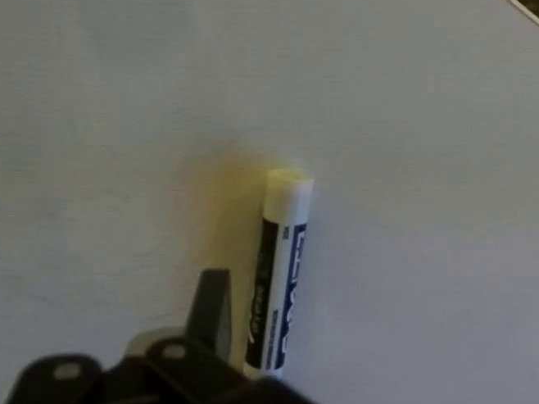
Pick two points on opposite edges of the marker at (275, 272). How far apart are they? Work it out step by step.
True size ≈ 1.9 cm
Endpoints: (255, 270), (298, 276)
Size in the image = √((298 − 255)² + (276 − 270)²) = 43 px
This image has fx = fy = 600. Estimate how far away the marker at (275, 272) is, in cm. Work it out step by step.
Depth = focal length × true size ÷ size in the image = 600 × 1.9 ÷ 43 = 26.5 cm
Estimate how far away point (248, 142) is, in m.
0.243
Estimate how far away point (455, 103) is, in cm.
24.8
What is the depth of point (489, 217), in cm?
26.5
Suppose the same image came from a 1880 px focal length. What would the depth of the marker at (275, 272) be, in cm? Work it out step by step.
Depth = focal length × true size ÷ size in the image = 1880 × 1.9 ÷ 43 = 83.1 cm
